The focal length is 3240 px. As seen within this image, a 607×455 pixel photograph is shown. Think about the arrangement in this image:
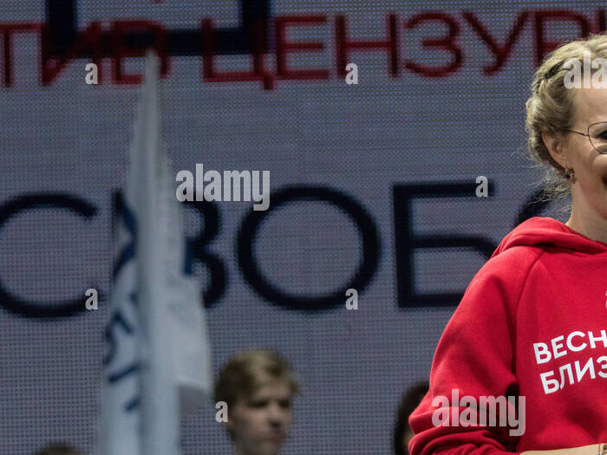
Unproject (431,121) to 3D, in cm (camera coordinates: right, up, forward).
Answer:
(45, 38, 1149)

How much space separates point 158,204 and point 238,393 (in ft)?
2.53

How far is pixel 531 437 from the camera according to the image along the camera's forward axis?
428 cm

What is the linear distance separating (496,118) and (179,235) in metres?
1.22

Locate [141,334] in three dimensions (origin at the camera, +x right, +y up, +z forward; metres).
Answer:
(-0.55, -0.37, 11.04)

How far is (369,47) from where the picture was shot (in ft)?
38.3

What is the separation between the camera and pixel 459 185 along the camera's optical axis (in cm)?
1134

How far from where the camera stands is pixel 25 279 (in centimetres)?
1126

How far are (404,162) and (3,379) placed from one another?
160cm

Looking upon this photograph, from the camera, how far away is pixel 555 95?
4.56 metres

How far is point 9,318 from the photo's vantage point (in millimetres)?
11197

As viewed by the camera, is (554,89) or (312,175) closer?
(554,89)

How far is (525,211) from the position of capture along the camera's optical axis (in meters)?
11.2

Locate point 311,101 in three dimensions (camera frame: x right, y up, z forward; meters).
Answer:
(0.03, 0.45, 11.57)

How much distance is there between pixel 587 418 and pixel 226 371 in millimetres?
6782

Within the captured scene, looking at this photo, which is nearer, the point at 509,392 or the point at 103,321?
the point at 509,392

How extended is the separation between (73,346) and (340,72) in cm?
141

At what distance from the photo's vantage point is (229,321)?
1110 centimetres

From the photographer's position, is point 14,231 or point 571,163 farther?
point 14,231

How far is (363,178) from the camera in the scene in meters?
11.3

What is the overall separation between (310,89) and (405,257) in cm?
79
